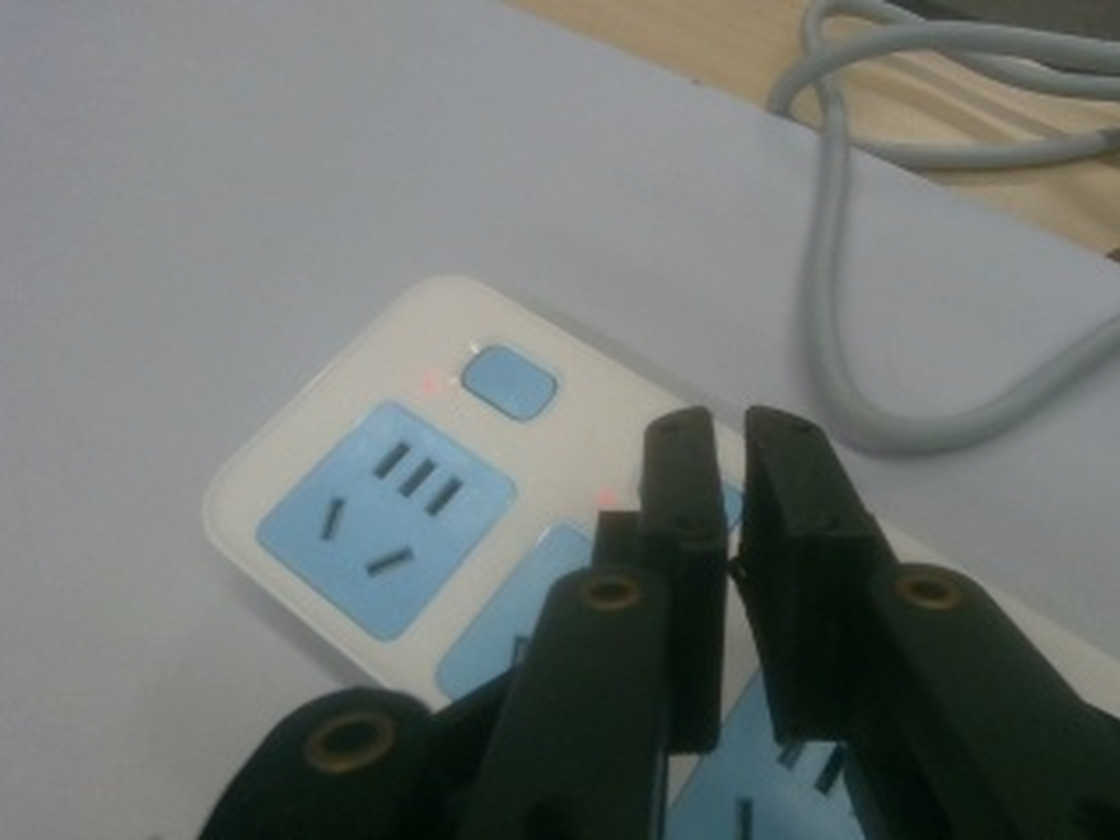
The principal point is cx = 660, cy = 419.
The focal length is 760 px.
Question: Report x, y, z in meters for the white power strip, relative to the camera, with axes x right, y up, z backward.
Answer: (-0.056, -0.016, -0.134)

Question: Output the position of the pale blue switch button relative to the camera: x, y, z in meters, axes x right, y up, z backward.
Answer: (-0.029, 0.008, -0.147)

